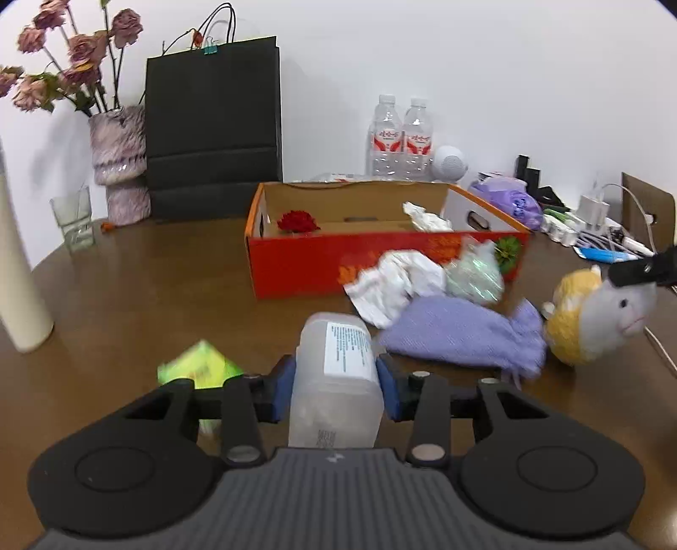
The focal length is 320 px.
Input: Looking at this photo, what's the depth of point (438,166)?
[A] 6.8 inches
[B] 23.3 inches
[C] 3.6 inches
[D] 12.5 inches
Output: [B] 23.3 inches
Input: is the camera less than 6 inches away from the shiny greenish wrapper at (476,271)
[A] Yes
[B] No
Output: [B] No
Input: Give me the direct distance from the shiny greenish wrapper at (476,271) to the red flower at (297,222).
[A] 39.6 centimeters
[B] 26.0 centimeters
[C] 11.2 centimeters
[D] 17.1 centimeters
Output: [B] 26.0 centimeters
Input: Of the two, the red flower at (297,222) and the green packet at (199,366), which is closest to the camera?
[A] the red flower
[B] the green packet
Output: [B] the green packet
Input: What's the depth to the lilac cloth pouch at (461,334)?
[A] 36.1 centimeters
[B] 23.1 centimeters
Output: [B] 23.1 centimeters
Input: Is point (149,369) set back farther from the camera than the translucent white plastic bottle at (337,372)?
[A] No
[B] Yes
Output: [B] Yes
